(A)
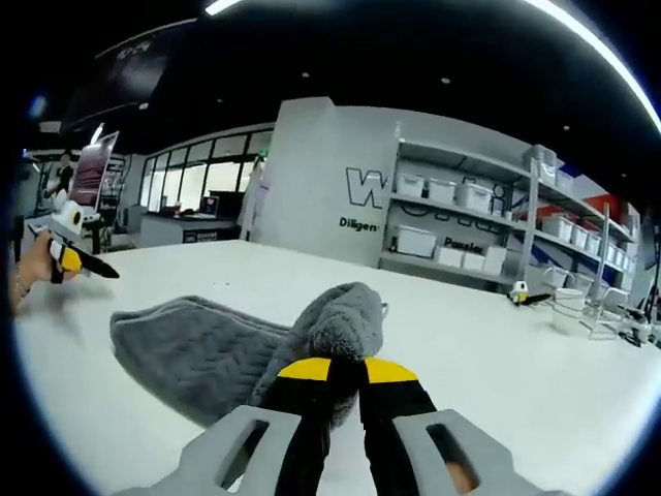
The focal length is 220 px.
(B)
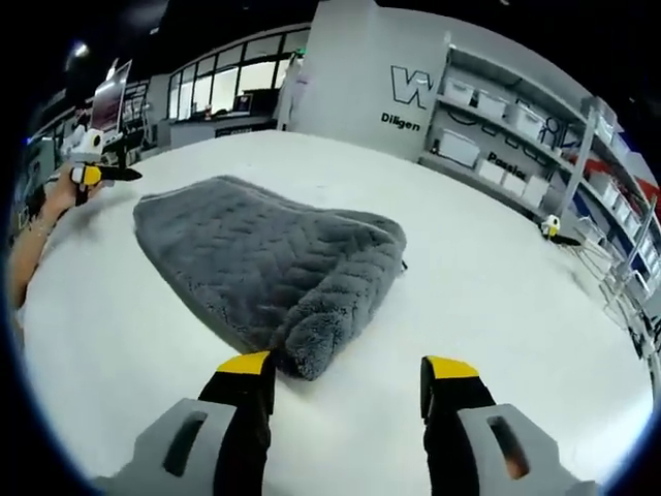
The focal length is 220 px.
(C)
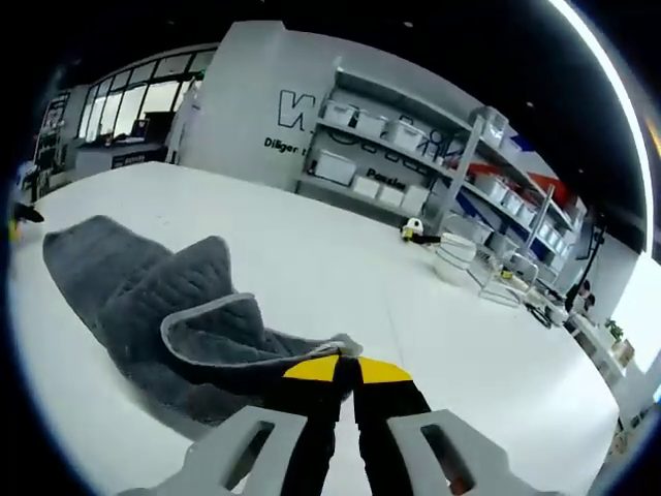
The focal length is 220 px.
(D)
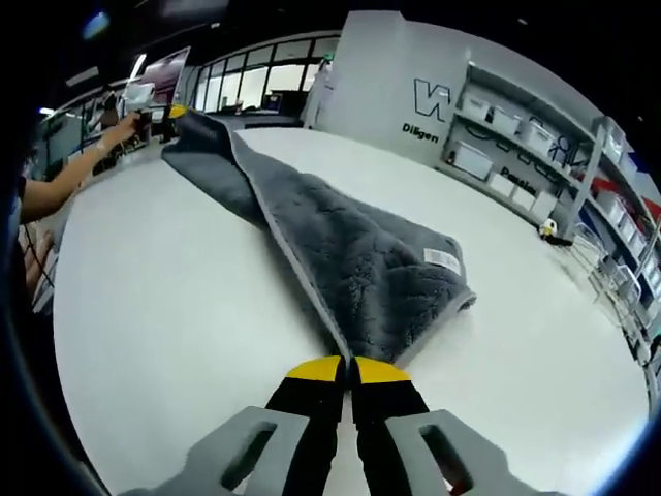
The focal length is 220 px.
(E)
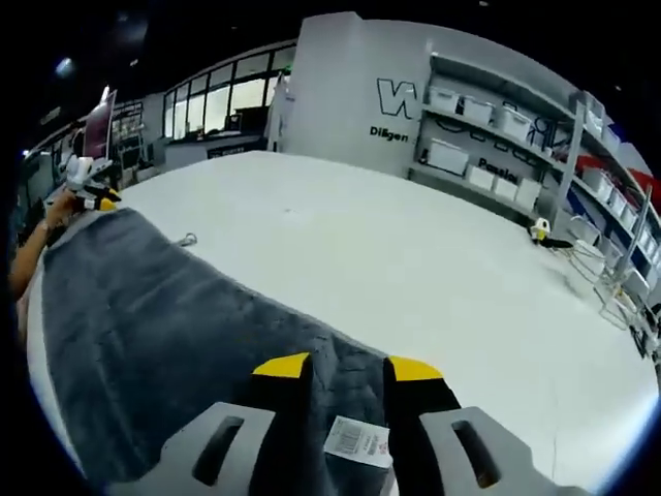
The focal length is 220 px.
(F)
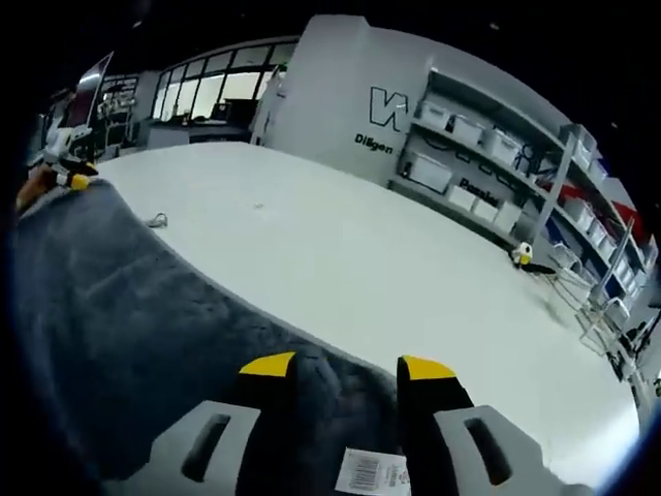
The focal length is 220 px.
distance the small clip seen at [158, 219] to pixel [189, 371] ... 0.23 m.
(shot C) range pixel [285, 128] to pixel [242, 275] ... 2.48 m.
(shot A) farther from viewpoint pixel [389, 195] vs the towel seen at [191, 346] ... Pixel [389, 195].
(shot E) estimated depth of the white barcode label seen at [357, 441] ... 0.11 m.
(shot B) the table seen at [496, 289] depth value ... 0.25 m.
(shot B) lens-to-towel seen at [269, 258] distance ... 0.17 m.
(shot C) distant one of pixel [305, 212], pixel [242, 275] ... Pixel [305, 212].
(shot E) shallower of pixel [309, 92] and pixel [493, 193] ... Pixel [493, 193].
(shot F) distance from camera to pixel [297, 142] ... 2.38 m.
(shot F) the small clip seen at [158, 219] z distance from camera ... 0.22 m.
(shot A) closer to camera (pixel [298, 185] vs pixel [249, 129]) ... Pixel [298, 185].
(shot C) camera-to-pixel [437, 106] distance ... 1.60 m.
